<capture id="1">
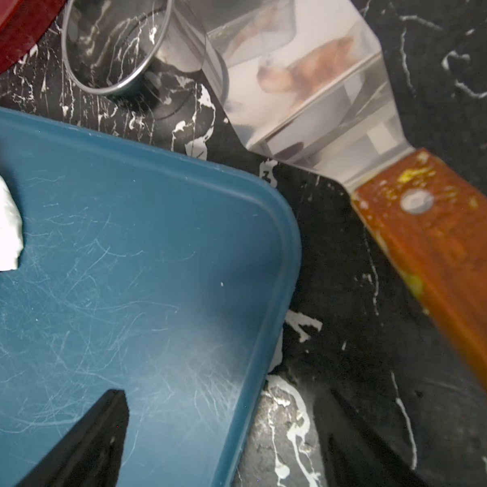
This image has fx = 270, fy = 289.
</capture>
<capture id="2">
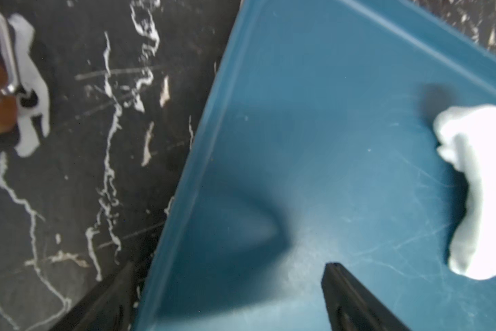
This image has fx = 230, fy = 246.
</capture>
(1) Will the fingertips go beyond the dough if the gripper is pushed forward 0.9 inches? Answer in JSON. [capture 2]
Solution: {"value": false}
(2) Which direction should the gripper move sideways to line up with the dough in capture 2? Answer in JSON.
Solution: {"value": "right"}
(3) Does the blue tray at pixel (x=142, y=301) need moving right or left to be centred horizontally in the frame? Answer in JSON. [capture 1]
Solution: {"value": "right"}
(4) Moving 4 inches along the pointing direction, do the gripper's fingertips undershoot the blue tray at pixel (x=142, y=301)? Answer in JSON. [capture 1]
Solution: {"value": false}
